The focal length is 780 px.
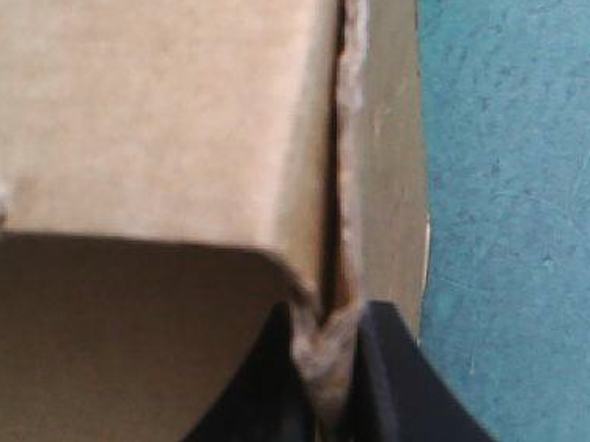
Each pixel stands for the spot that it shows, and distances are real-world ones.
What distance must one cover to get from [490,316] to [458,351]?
0.050 ft

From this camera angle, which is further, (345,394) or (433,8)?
(433,8)

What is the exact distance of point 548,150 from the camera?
0.885 ft

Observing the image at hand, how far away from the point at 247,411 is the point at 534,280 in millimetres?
188

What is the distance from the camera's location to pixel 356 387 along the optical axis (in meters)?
0.10

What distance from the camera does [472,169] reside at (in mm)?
273

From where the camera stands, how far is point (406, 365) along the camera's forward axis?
0.10 meters

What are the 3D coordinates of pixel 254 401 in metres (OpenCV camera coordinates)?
(-0.005, 0.020, 0.091)

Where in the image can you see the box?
(90,19)

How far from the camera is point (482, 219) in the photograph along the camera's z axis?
267 mm

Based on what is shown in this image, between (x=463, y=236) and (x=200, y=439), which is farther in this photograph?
(x=463, y=236)

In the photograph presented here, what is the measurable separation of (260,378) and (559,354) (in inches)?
6.97

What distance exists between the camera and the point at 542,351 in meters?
0.25

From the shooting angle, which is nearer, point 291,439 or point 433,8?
point 291,439

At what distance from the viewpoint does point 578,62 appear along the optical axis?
0.28m

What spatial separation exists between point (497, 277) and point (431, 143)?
0.05 meters

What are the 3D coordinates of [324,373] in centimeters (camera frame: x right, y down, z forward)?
(0.4, 1.8, 9.2)

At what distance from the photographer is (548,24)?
285mm
